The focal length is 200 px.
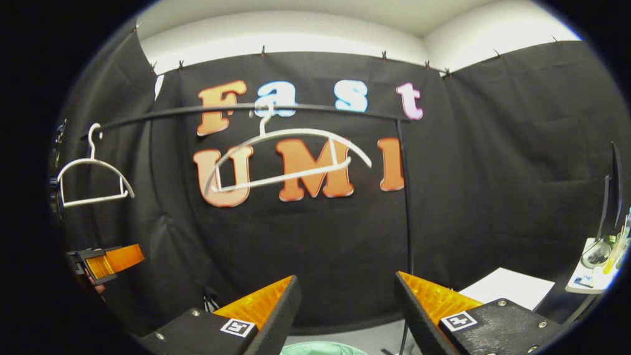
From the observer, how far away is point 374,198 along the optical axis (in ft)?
3.569

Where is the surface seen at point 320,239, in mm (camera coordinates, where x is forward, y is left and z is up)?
(1050, -22, -386)

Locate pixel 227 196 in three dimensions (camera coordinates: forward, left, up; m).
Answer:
(0.968, 0.462, -0.107)

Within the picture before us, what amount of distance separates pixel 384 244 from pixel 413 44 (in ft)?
8.271

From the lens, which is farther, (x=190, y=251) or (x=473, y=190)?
(x=473, y=190)

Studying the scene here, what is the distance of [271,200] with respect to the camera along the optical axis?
1.014m

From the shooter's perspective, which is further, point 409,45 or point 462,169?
point 409,45

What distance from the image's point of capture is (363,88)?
107.0 cm

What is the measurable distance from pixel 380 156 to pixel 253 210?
30.55 inches

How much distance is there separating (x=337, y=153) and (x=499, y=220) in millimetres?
1146

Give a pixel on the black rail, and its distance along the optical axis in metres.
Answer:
[314, 107], 0.474 metres

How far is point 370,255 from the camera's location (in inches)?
42.20

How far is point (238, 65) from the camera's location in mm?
976

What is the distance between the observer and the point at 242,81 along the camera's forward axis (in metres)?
0.978

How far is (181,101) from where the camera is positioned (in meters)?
0.896

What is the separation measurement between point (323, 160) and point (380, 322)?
1.363 m

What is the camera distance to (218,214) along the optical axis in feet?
3.143
